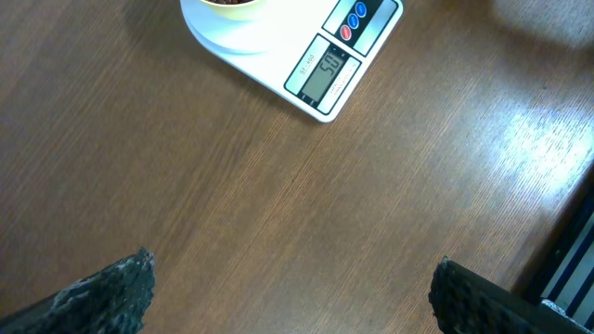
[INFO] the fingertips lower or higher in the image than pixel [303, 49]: lower
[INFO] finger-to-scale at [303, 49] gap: 264 millimeters
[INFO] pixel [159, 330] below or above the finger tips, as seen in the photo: below
